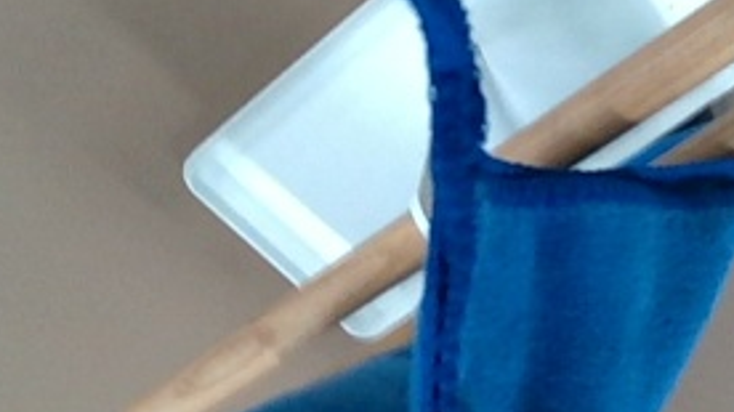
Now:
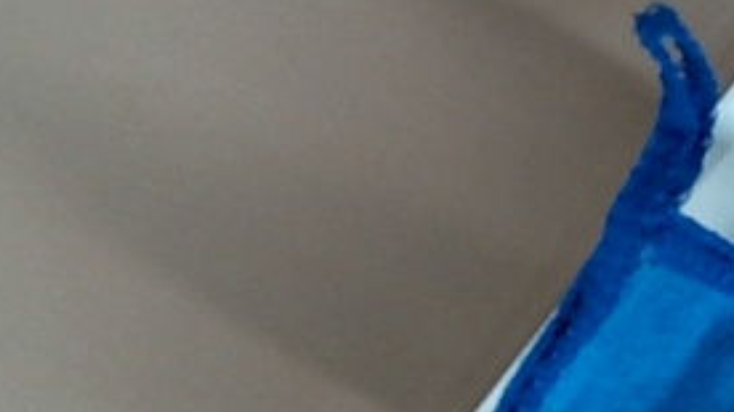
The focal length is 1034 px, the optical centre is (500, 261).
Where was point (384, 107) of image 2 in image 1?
out of view
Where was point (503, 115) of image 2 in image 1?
out of view
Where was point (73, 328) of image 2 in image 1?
out of view
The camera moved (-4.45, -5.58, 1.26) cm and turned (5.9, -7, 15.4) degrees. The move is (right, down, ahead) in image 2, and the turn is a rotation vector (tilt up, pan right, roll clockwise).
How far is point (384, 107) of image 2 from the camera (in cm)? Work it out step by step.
Same point in image 1: out of view, so can't triangulate
Depth by eye ≈ 33.4 cm
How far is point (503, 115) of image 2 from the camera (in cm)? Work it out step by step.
Same point in image 1: out of view, so can't triangulate
Depth by eye ≈ 33.6 cm
